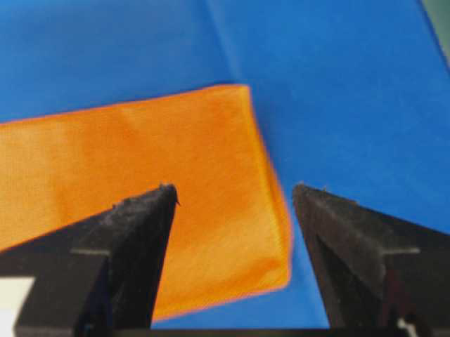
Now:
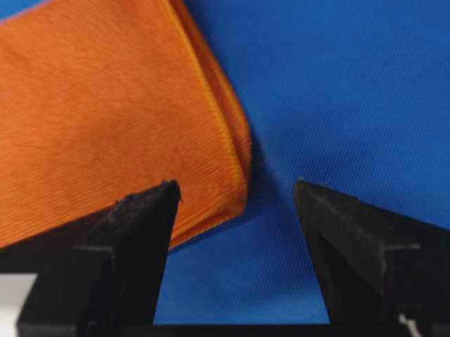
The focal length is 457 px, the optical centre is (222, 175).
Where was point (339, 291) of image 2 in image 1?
on the gripper
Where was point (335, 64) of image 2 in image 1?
[357, 193]
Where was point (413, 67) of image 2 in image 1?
[407, 207]
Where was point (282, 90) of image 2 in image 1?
hidden
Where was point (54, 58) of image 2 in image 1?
[159, 140]
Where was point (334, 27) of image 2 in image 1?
[359, 166]
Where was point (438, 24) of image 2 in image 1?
[427, 182]
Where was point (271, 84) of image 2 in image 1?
hidden
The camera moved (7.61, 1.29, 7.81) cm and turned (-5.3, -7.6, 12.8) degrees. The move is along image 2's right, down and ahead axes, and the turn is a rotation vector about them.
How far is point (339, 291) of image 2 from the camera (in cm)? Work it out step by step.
In image 1: it moves with the camera, so can't triangulate
Depth by eye ~ 12.1 cm
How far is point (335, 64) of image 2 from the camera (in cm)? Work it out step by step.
In image 1: (357, 193)
Lens distortion: small
Without the rotation = (357, 193) rotated by (5.3, 7.6, -12.8) degrees = (422, 112)
Parallax in x = 422 - 335 = 87 px
Pixels from centre = 422 - 222 = 200 px
Depth = (focal length * move right - pixels from centre * move ahead) / parallax = (457 * 7.61 - 200 * 7.81) / 87 = (3477.77 - 1562) / 87 = 1915.77 / 87 = 22.0 cm
